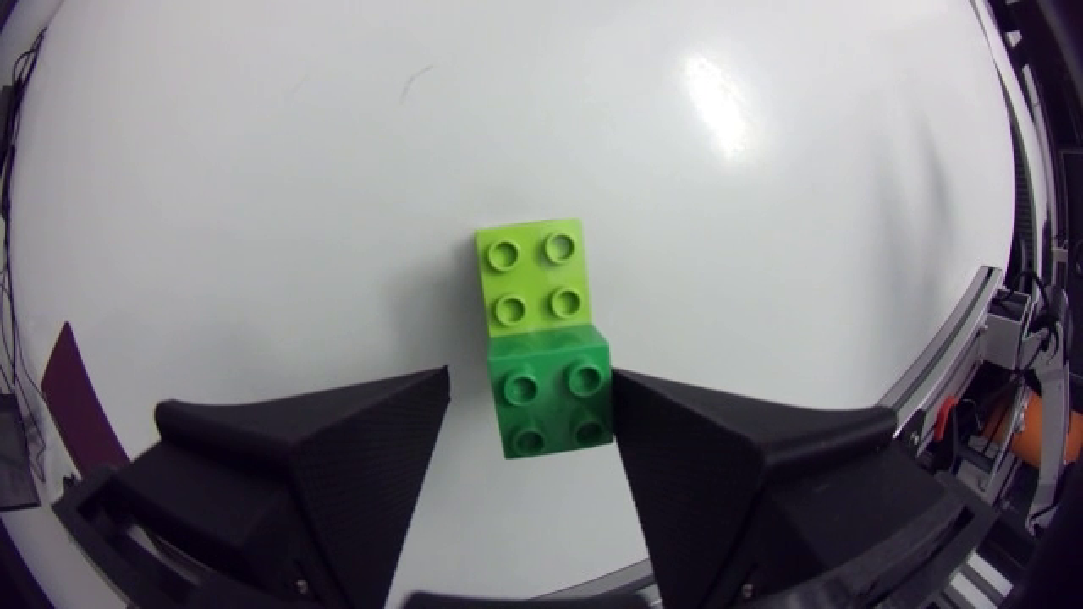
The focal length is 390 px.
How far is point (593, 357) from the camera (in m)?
0.097
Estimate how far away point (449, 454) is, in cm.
18.0
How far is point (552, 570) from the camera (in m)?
0.196
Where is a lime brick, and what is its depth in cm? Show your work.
Position in the image: (532, 259)
Opposite edges: (480, 283), (586, 270)
Size in the image = sqrt((586 - 480)^2 + (283 - 270)^2) = 107 px
Real size: about 3.1 cm
Distance from the camera = focal length * real size / size in the image = 390 * 3.1 / 107 = 11.3 cm
